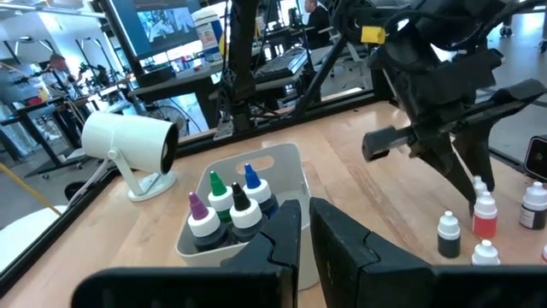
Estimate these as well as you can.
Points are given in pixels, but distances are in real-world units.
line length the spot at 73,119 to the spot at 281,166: 417.3 centimeters
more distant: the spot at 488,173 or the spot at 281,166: the spot at 281,166
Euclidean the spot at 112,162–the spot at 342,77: 317.2 centimeters
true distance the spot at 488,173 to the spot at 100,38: 520.7 centimeters
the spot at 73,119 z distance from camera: 359.9 centimeters
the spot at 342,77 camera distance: 345.3 centimeters
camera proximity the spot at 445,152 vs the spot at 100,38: the spot at 445,152
